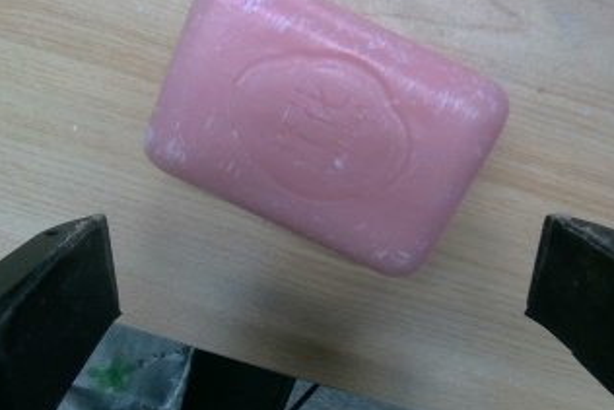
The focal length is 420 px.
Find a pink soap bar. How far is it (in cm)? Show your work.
Position in the image: (327, 123)
Endpoints: (176, 53), (467, 189)
Size in the image = √((467 − 176)² + (189 − 53)²) = 321 px
Physical size ≈ 7.4 cm
Depth = focal length × physical size ÷ size in the image = 420 × 7.4 ÷ 321 = 9.7 cm
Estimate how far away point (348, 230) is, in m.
0.10
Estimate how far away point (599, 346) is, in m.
0.07
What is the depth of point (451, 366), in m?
0.14
